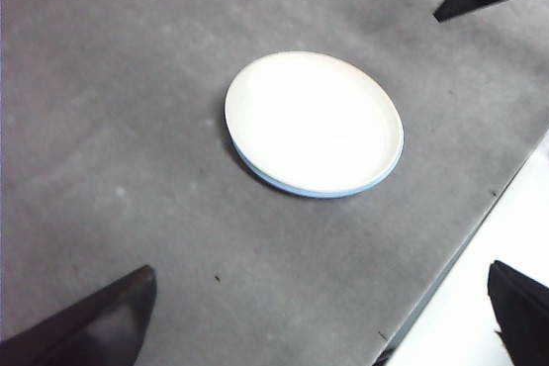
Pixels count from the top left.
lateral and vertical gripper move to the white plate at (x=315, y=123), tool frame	12mm to the left / 65mm down
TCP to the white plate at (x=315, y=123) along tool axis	408mm
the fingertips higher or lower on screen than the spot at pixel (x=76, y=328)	higher
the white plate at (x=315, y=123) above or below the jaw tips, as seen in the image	above
